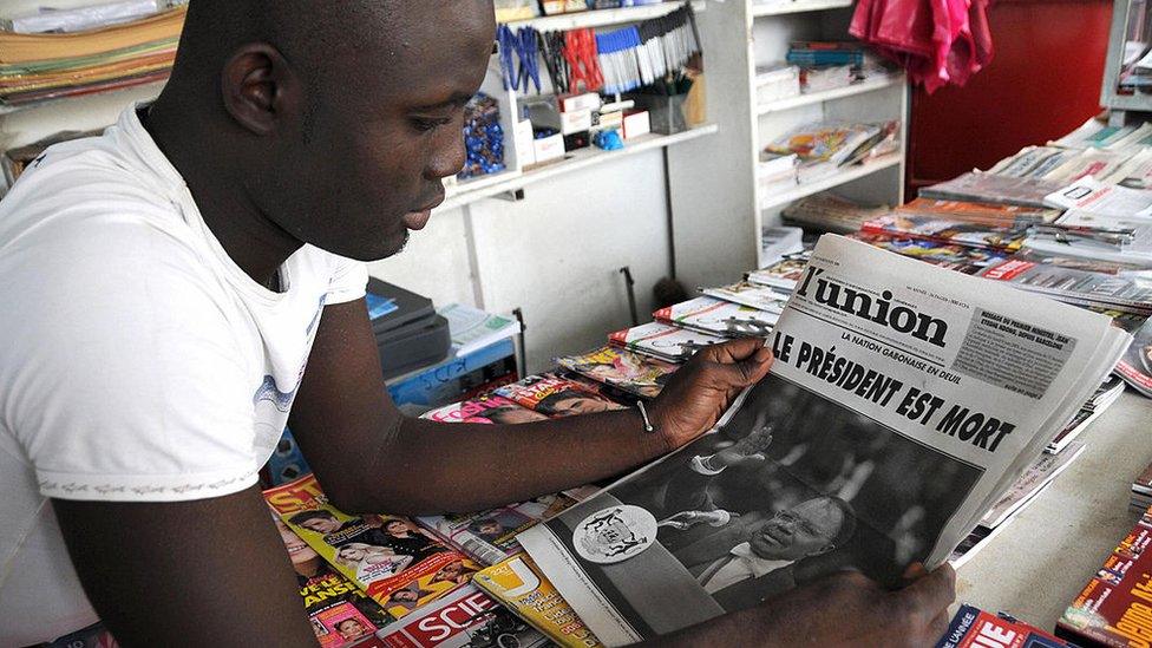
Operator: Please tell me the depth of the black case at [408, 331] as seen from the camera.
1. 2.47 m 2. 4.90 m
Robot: 1.
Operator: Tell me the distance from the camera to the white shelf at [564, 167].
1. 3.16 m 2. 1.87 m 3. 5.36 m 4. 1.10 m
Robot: 1.
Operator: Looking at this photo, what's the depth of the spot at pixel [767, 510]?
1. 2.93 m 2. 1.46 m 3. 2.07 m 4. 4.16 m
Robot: 2.
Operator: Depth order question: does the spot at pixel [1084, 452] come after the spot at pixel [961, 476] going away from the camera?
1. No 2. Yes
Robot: 2.
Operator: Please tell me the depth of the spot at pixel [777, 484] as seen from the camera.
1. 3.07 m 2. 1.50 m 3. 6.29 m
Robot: 2.
